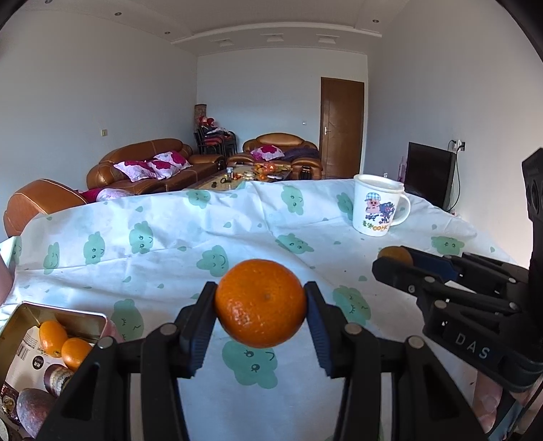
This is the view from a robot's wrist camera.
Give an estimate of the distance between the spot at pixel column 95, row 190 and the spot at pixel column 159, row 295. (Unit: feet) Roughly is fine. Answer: 5 feet
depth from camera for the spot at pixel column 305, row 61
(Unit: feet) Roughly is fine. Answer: 11 feet
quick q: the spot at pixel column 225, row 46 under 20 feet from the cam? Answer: yep
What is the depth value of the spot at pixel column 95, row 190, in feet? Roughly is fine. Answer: 4 feet
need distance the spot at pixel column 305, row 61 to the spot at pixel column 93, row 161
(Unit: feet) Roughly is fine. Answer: 13 feet
